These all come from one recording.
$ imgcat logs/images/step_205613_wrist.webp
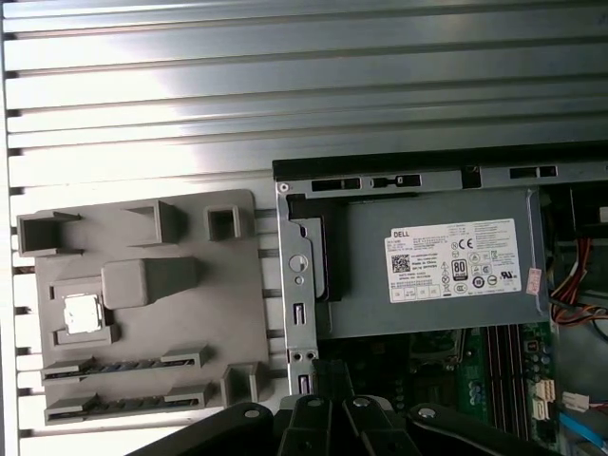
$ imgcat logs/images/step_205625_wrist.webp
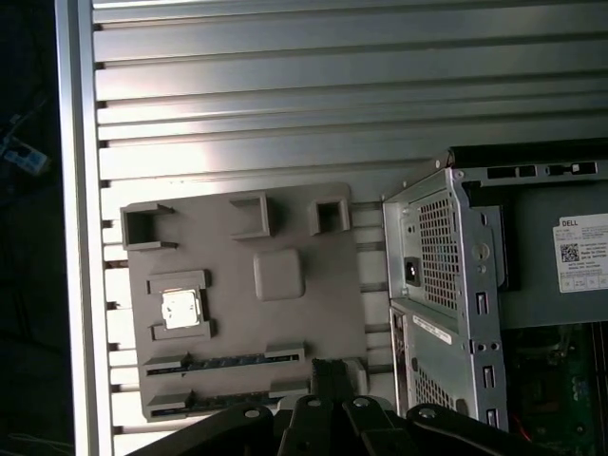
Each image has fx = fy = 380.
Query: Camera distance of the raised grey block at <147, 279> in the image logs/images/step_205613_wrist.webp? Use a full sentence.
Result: The raised grey block at <147, 279> in the image logs/images/step_205613_wrist.webp sits 23.1 centimeters from the camera.
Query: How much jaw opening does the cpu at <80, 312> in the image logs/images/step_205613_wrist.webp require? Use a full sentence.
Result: Measured across, the cpu at <80, 312> in the image logs/images/step_205613_wrist.webp comes to 3.5 centimeters.
